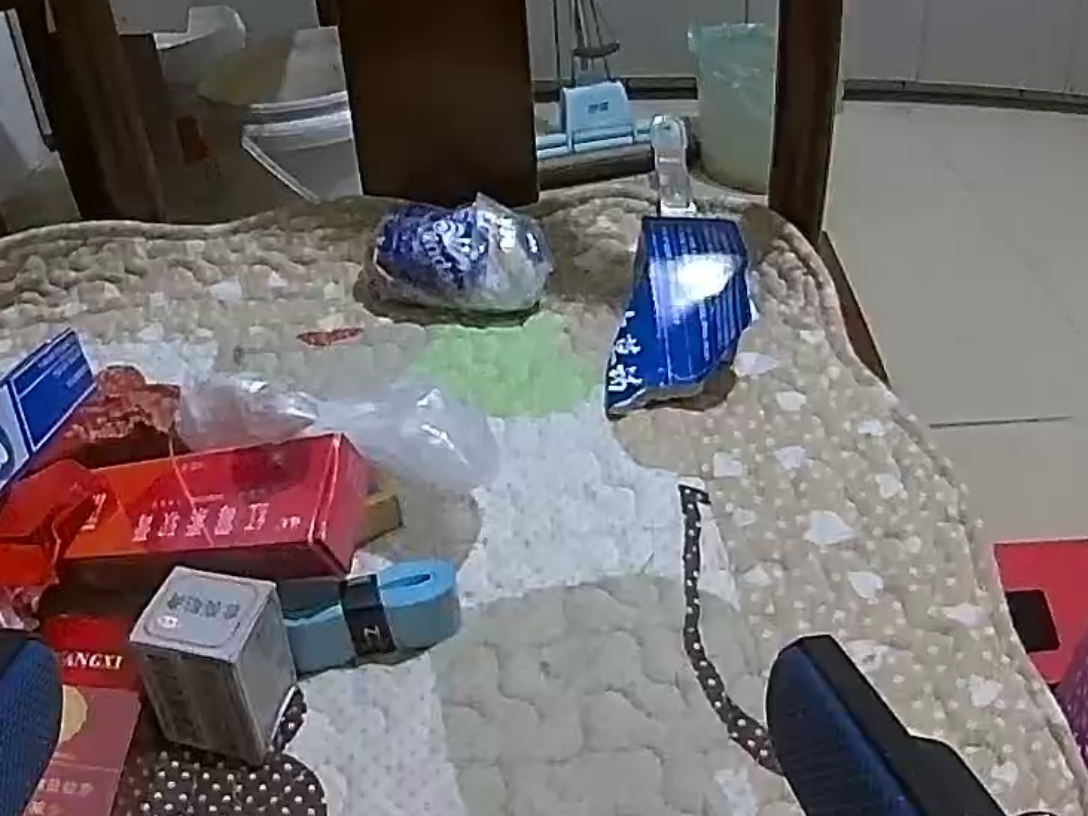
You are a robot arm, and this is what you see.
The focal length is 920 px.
**Should a planner that only sees the right half of the picture be able to grasp the grey box near <216, 658>?
(A) yes (B) no**
(B) no

**Splitting the image down the middle, would the left piece hold less or more of the grey box near <216, 658> than the right piece?
(A) more (B) less**
(A) more

